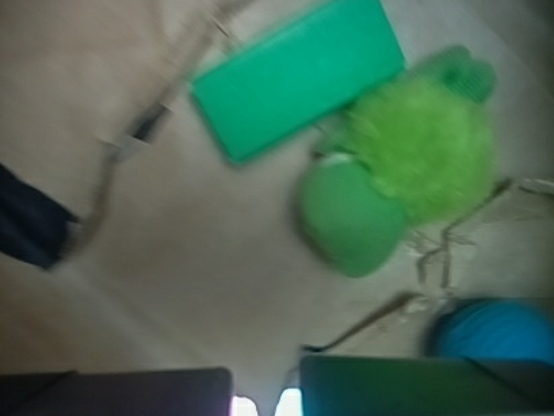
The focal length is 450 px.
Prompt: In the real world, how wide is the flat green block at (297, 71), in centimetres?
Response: Best guess: 3.0 cm.

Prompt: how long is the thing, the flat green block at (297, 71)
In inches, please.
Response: I'd say 2.4 in.

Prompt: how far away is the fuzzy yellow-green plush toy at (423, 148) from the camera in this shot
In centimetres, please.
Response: 11.7 cm from the camera.

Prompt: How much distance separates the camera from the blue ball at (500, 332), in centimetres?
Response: Somewhere near 14.4 cm.

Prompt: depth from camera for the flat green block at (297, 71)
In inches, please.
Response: It's about 5.2 in away.

